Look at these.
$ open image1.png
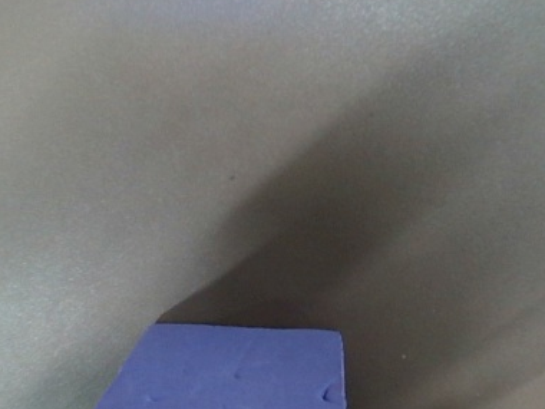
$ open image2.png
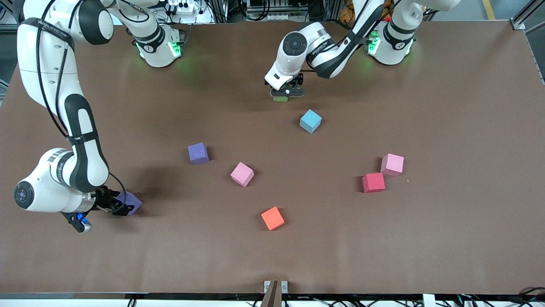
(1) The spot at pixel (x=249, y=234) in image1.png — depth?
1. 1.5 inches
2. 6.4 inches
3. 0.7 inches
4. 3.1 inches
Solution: 2. 6.4 inches
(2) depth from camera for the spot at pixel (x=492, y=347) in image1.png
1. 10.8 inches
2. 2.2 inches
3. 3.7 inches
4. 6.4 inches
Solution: 4. 6.4 inches
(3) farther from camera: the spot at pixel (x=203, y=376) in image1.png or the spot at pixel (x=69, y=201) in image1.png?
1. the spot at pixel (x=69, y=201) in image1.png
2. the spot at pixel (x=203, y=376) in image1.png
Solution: 1. the spot at pixel (x=69, y=201) in image1.png
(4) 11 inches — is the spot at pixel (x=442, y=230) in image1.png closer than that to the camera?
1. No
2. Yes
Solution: 2. Yes
